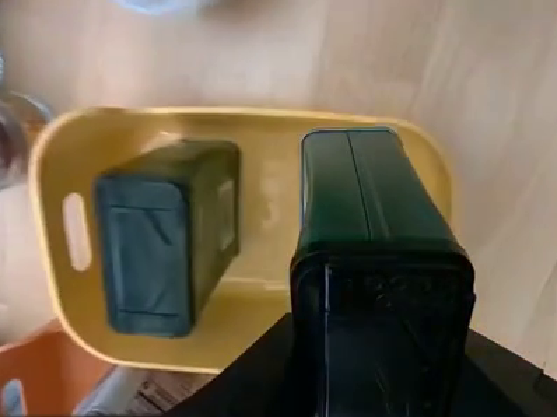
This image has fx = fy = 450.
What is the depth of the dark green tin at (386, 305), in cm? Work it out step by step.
Actual span: about 3.2 cm
Edge pixels: (291, 305), (472, 305)
Apparent span = 472 - 291 = 181 px
Depth = focal length * actual span / apparent span = 450 * 3.2 / 181 = 8.0 cm
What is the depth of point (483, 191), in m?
0.22
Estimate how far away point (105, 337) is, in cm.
19.3
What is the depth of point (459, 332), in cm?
8.1
